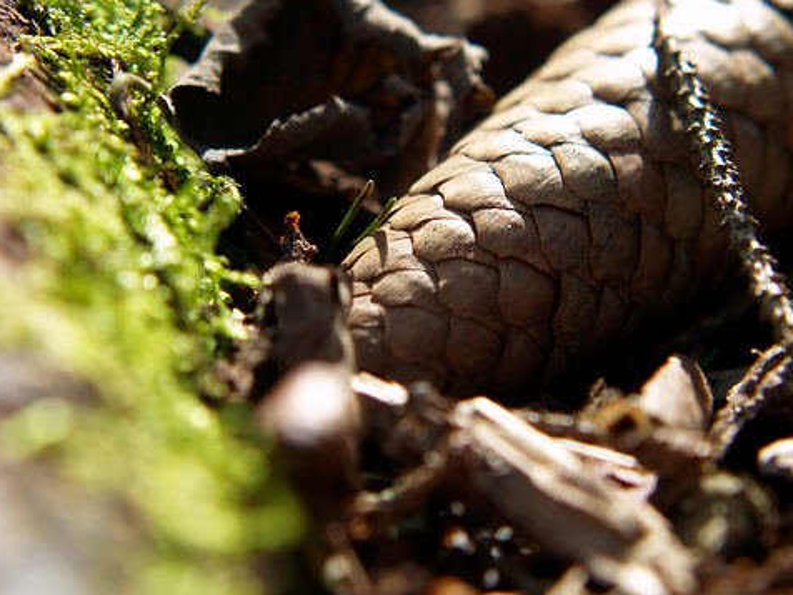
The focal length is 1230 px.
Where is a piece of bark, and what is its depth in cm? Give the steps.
Pixel: (550, 497)
Edge pixels: (370, 404), (690, 560)
Apparent span = sqrt((690 - 370)^2 + (560 - 404)^2) = 356 px
Actual span: about 3.6 cm
Depth = focal length * actual span / apparent span = 1230 * 3.6 / 356 = 12.4 cm
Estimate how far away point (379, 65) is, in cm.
18.1
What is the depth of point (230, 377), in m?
0.134
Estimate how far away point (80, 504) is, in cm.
10.7
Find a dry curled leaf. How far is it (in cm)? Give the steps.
Pixel: (324, 72)
Edge pixels: (204, 52), (487, 105)
Apparent span = sqrt((487 - 204)^2 + (105 - 52)^2) = 288 px
Actual span: about 4.2 cm
Depth = focal length * actual span / apparent span = 1230 * 4.2 / 288 = 17.9 cm
